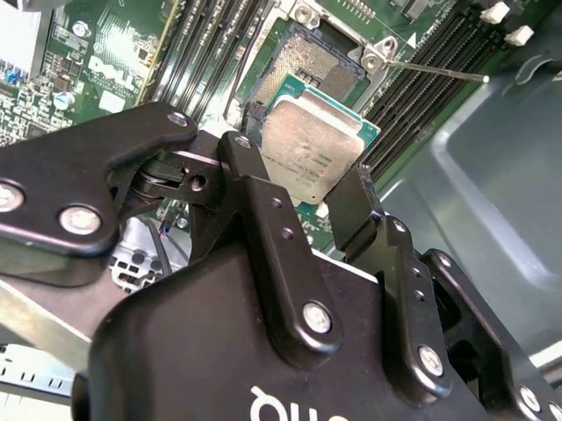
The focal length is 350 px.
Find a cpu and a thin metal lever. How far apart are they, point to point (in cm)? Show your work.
Cpu: pixel (313, 148), depth ≈ 14.9 cm
Thin metal lever: pixel (435, 70), depth ≈ 16.2 cm
Offset in the image plane ≈ 7.0 cm
Depth offset = 16.2 - 14.9 = 1.3 cm
Total distance = √(offset in the image plane² + depth offset²) = √(7.0² + 1.3²) = 7.1 cm
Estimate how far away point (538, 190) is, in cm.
15.9
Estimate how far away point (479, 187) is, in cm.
18.8
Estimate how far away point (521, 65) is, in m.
0.195
